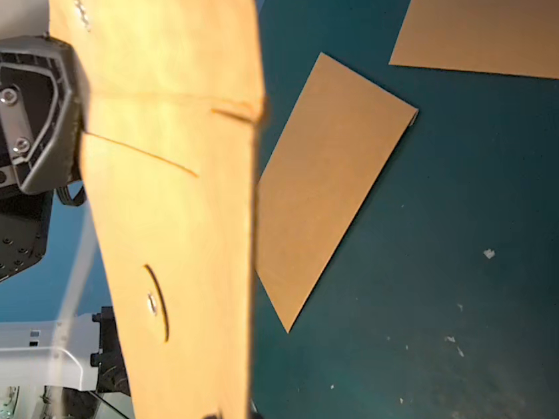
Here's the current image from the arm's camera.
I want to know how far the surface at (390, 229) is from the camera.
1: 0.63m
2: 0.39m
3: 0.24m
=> 2
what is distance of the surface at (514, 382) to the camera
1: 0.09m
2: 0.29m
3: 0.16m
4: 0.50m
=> 2
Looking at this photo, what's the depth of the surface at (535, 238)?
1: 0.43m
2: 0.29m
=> 2
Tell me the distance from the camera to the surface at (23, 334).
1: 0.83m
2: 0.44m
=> 2
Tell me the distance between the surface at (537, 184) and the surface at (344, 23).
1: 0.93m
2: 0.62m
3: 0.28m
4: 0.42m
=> 3
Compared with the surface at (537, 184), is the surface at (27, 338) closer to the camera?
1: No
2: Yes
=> 1
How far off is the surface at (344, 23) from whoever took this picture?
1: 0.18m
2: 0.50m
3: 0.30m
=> 2
